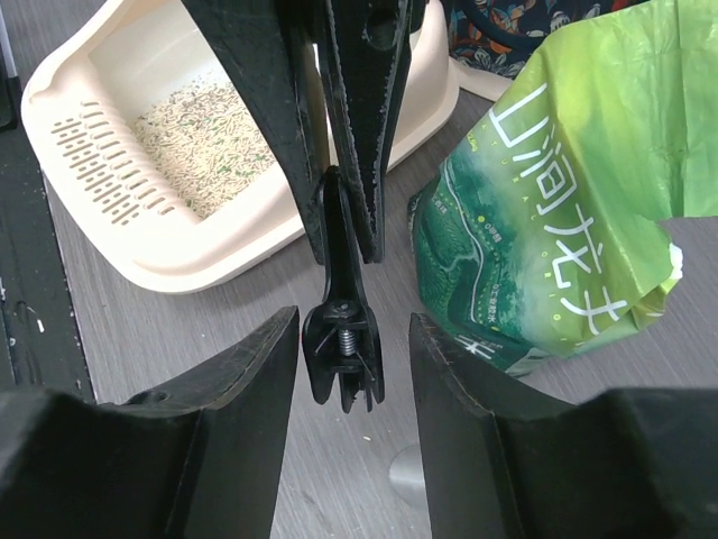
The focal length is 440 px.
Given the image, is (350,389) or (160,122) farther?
(160,122)

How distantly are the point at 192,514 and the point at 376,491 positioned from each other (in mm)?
351

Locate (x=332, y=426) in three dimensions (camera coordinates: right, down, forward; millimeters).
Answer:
(-25, 140, 392)

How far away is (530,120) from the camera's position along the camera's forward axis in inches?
10.85

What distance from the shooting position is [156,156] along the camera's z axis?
0.465m

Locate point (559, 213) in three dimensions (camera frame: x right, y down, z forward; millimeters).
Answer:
(122, -34, 269)

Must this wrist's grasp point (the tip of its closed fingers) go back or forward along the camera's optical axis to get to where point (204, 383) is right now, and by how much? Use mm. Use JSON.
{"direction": "back", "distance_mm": 66}

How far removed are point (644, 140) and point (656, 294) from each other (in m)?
0.083

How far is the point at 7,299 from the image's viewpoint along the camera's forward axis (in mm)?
421

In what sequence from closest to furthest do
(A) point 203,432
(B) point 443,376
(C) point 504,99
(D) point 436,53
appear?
(A) point 203,432 < (B) point 443,376 < (C) point 504,99 < (D) point 436,53

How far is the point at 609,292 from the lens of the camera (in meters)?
0.237

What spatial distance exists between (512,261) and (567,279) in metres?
0.042

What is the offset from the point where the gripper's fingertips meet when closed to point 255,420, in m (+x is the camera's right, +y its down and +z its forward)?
(-0.019, 0.013, -0.059)

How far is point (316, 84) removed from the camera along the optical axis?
12.7 cm

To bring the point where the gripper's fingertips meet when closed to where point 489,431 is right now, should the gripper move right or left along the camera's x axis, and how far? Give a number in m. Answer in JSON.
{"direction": "right", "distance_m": 0.020}

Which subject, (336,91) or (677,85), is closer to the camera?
(336,91)

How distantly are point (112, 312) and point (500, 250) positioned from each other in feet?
1.179

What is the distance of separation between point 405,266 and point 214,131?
0.826 feet

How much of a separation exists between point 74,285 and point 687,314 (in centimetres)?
60.3

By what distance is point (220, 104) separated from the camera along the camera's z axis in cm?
48.4

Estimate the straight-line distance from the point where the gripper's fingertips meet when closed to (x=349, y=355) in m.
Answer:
0.011

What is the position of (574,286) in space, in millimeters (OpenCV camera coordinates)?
(128, 11, 261)

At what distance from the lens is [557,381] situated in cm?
40.7

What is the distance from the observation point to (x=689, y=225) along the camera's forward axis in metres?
0.458

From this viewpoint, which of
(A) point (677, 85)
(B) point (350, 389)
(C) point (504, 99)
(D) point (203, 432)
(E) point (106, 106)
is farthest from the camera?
(E) point (106, 106)

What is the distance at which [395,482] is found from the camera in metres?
0.378

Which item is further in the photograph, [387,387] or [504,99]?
[387,387]
